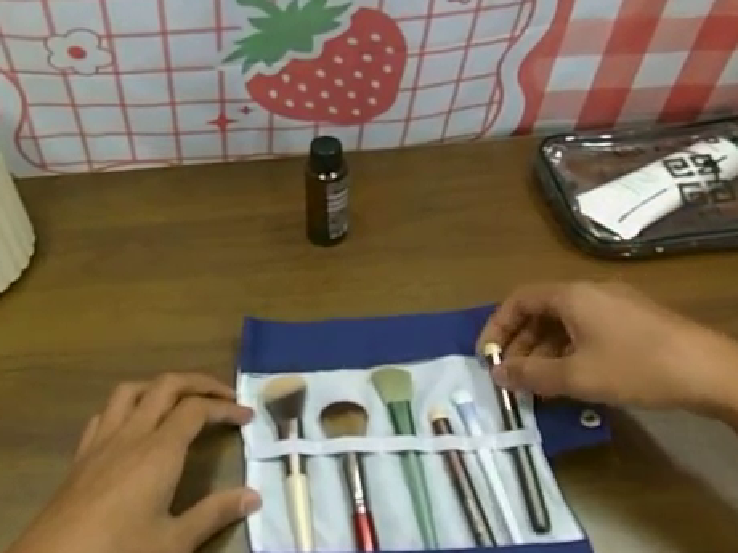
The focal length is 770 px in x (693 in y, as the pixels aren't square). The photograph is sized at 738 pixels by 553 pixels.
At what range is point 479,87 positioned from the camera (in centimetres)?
66.8

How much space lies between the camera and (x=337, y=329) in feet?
1.768

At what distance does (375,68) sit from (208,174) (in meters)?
0.189

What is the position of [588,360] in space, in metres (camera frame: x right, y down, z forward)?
(0.114, 0.047, 0.443)

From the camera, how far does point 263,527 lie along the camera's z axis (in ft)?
1.511

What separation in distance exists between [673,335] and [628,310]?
0.025m

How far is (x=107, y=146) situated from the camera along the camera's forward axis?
24.96 inches

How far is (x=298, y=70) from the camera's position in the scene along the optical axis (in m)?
0.590

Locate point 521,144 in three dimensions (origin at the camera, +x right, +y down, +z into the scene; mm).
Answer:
(138, -137, 725)

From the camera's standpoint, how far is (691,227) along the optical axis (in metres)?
0.615

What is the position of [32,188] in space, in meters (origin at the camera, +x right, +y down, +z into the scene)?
(-0.298, -0.085, 0.650)

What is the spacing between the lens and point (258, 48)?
563 mm

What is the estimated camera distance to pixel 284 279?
59.1 cm

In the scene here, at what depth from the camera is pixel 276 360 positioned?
0.530 metres

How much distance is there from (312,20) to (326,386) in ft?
0.944
